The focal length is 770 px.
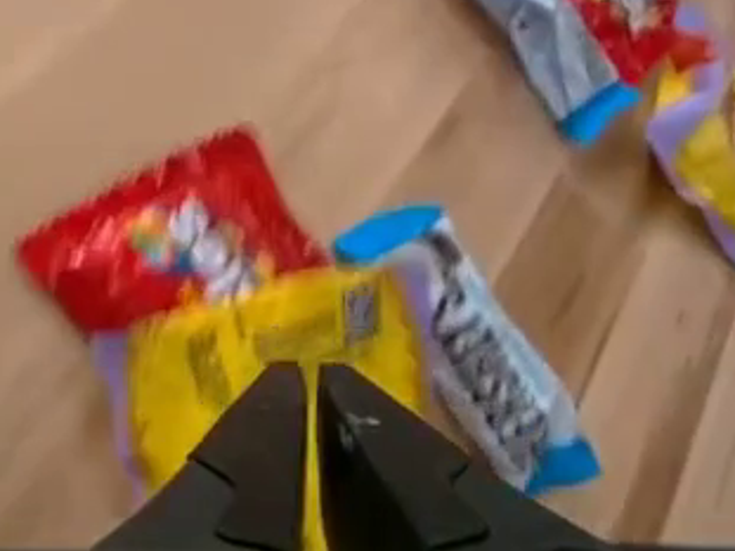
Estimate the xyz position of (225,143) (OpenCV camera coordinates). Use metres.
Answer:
(-0.038, -0.035, 0.198)

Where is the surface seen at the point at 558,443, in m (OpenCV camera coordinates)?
(0.051, 0.046, 0.220)

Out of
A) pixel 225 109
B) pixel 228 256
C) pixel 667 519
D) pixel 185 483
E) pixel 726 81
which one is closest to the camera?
pixel 185 483

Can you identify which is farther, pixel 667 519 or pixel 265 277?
pixel 667 519

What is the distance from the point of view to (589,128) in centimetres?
26.9

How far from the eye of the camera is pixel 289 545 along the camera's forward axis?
0.193 ft

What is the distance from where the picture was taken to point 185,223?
179 mm

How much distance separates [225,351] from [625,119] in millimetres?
198

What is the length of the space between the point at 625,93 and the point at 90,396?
0.207 m

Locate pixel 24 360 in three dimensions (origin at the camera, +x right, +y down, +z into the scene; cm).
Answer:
(-7.5, 1.9, 15.9)

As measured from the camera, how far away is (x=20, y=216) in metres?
0.167

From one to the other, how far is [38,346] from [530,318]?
0.148 meters

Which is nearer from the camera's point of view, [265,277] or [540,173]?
[265,277]

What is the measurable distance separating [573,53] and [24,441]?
0.688 feet

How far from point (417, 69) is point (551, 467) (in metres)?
0.127

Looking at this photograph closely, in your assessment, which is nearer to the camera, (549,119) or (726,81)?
(549,119)

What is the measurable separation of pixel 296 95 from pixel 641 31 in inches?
5.98

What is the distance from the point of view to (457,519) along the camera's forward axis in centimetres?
6.5

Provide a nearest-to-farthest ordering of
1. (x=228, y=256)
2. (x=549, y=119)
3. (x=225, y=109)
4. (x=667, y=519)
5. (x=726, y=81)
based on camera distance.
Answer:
(x=228, y=256)
(x=225, y=109)
(x=667, y=519)
(x=549, y=119)
(x=726, y=81)

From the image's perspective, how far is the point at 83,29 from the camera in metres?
0.189

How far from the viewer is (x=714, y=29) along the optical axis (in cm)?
35.1

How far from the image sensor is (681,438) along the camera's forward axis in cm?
26.6

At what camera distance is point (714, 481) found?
26.9 cm
